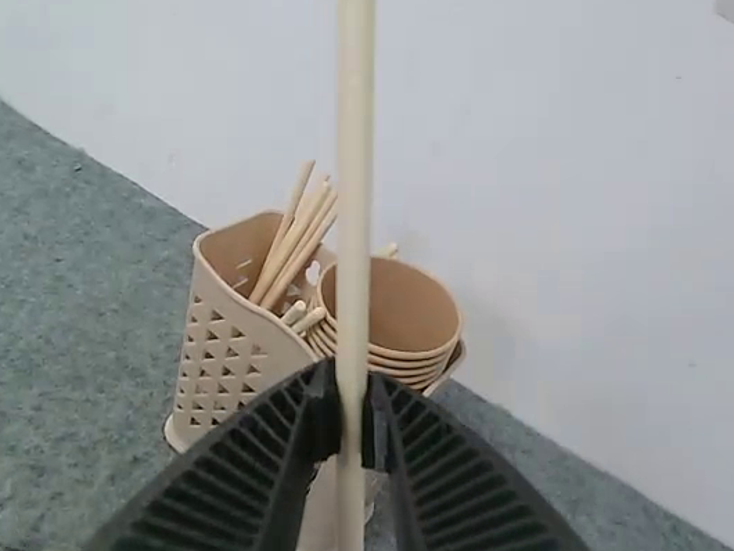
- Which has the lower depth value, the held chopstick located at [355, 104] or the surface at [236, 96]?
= held chopstick located at [355, 104]
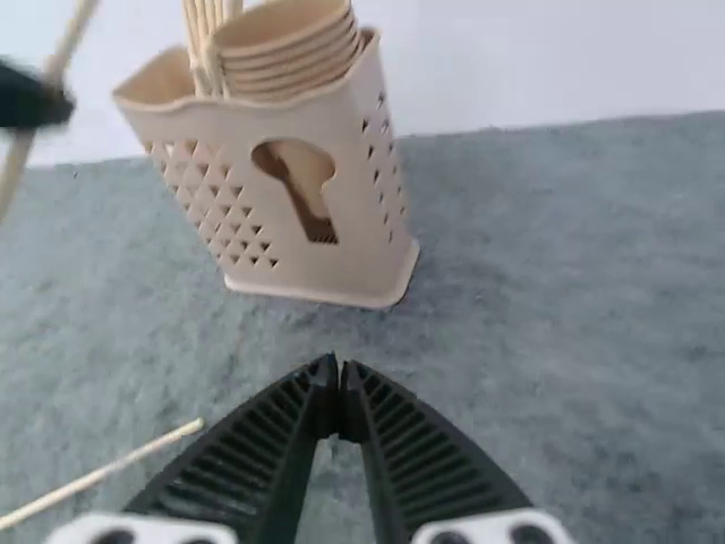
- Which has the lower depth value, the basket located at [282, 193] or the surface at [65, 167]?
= basket located at [282, 193]
